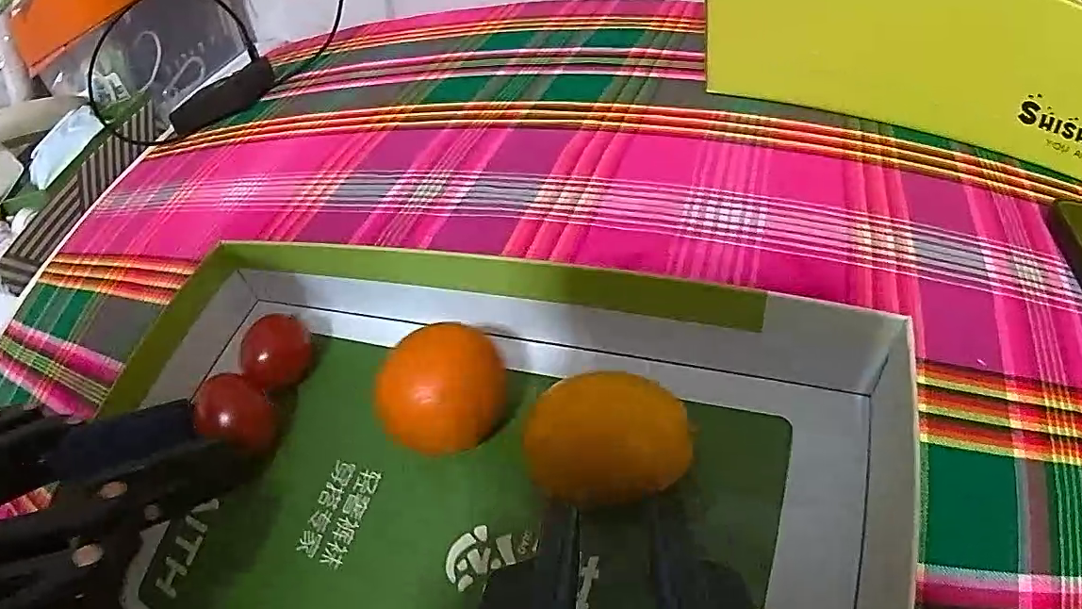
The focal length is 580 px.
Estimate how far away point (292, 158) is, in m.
0.294
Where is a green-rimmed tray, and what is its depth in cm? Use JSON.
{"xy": [357, 546], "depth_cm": 14.9}
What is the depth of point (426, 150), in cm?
27.2
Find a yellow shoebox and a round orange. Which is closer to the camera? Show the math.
Yellow shoebox: pixel (907, 6), depth ≈ 19.8 cm
Round orange: pixel (441, 388), depth ≈ 14.1 cm
Compare the depths: 14.1 < 19.8
Answer: round orange
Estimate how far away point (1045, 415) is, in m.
0.150
